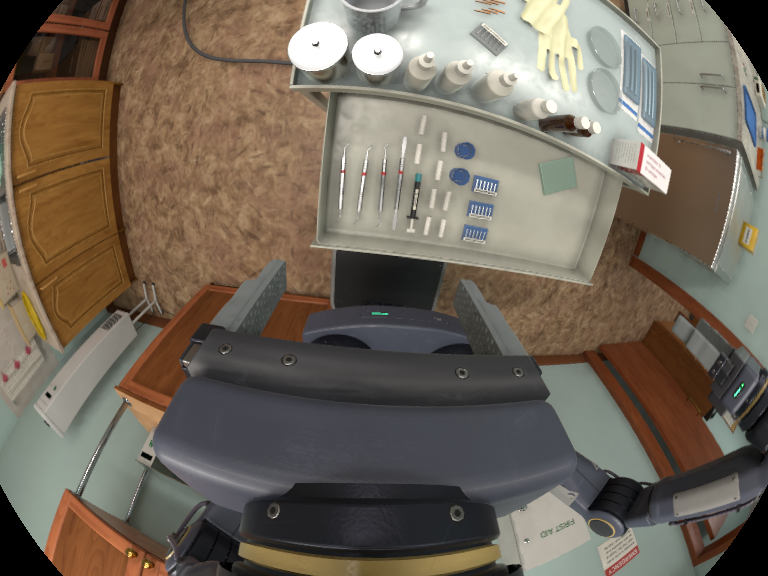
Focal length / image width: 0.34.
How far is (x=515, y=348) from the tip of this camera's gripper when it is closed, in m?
0.094

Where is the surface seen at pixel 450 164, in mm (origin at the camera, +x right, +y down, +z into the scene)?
(127, -235, 446)

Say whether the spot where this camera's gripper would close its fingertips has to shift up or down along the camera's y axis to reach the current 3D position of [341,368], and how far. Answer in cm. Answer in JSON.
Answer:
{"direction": "down", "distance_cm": 2.5}

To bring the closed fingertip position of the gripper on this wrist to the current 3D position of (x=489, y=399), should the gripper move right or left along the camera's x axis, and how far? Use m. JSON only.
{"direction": "right", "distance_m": 0.037}

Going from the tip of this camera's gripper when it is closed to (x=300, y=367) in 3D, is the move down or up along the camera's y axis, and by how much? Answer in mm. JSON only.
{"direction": "down", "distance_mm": 25}

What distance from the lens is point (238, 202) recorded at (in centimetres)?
113.0

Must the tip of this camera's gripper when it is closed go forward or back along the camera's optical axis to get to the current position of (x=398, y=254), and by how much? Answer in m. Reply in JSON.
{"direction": "forward", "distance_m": 0.292}

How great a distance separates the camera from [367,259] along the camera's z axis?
1041 millimetres

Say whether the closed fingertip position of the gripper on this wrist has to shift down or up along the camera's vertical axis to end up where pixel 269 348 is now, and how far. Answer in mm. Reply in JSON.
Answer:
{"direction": "down", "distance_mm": 21}

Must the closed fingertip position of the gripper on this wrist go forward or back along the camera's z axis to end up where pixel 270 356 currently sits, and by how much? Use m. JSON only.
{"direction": "back", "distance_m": 0.096}

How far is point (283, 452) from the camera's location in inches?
1.71

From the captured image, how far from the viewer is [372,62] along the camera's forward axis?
0.229m

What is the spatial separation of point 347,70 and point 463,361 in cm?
39.0

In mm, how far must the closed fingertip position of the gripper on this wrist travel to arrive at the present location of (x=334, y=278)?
938

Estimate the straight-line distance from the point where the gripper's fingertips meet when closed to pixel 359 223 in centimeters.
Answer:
36.2

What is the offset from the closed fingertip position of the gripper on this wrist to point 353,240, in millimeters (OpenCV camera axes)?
(-50, -86, 318)

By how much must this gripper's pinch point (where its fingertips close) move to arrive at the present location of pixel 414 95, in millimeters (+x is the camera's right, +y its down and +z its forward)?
(49, -261, 124)

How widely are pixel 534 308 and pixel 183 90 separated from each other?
8.048 feet

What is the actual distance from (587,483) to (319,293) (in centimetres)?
137.9

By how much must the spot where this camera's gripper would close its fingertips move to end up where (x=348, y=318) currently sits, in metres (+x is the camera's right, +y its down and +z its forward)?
(-0.072, 0.071, 0.410)
